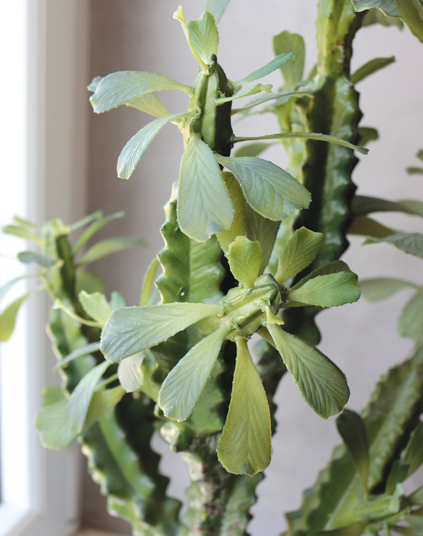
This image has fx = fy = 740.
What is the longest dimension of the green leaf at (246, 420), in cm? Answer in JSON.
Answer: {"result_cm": 9.0}
